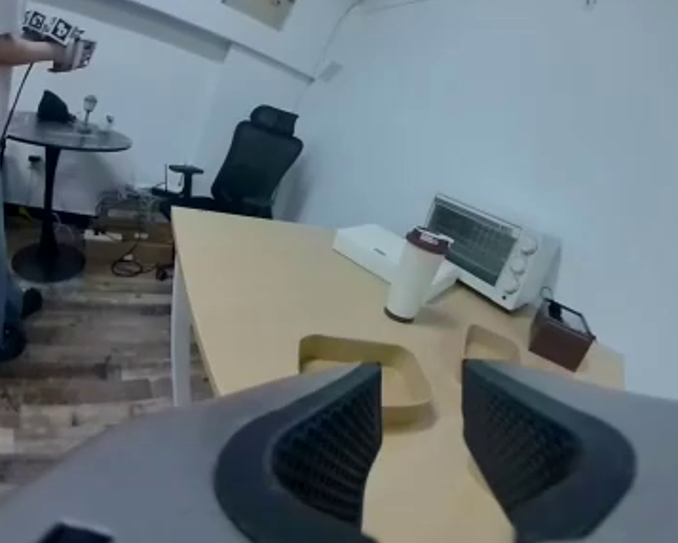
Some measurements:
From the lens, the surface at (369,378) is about 107 mm away.
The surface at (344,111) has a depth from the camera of 1810 mm.
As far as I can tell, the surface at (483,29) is 956 mm from the camera.
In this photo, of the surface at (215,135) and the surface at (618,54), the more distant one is the surface at (215,135).
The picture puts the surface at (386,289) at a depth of 703 mm.
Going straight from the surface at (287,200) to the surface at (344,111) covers 896 mm.
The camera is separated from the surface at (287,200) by 2390 mm.
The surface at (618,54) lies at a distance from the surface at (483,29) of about 682 mm.
